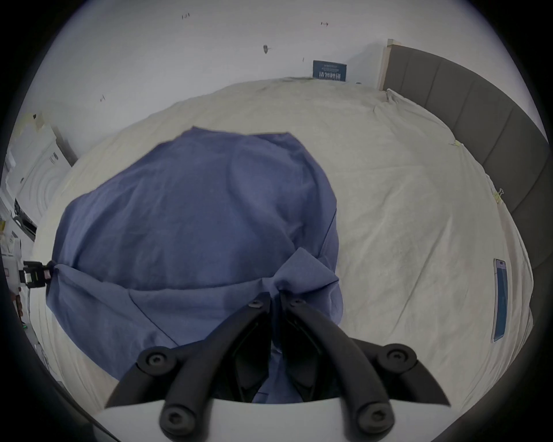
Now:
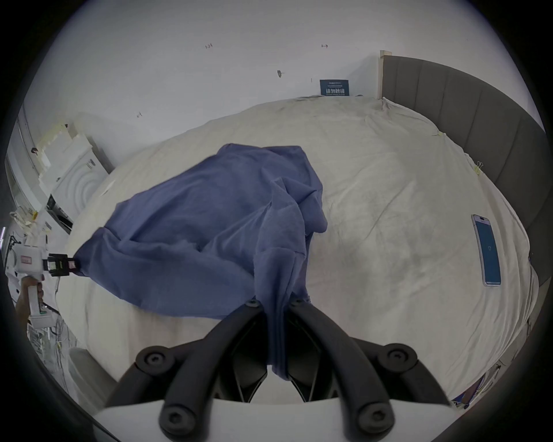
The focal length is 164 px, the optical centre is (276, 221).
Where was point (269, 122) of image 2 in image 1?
[245, 103]
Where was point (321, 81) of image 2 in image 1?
[315, 62]
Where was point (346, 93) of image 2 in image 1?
[343, 79]
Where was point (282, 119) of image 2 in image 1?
[264, 100]
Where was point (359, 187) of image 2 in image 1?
[386, 224]
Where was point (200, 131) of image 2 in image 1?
[163, 114]
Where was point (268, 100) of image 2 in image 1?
[249, 80]
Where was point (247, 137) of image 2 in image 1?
[213, 123]
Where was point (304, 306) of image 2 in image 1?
on the gripper
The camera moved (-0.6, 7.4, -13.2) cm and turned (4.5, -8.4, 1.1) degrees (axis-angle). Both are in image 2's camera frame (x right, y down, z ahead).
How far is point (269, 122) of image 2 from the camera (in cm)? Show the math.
Match in image 1: (245, 103)
Lens distortion: too large to triangulate
Depth ≈ 53.1 cm
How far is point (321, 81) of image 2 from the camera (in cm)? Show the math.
Match in image 1: (315, 62)
Lens distortion: too large to triangulate
Depth ≈ 68.0 cm
